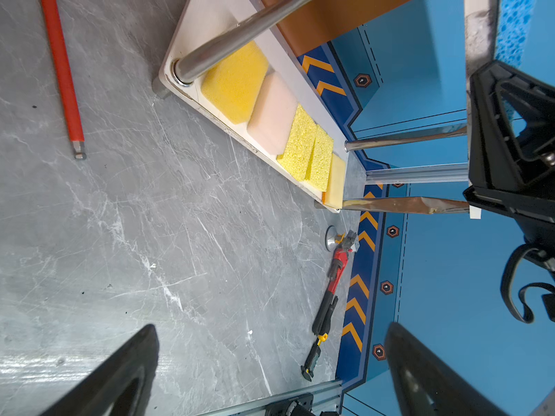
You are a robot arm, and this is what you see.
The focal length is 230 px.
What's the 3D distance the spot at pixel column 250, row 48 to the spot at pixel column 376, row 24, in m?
Approximately 0.332 meters
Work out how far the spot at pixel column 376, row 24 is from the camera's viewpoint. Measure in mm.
Approximately 495 millimeters
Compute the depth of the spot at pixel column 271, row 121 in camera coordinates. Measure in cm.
Approximately 37.1 centimeters
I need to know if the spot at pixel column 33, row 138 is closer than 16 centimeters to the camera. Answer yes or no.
No
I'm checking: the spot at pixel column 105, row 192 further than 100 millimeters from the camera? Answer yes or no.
Yes
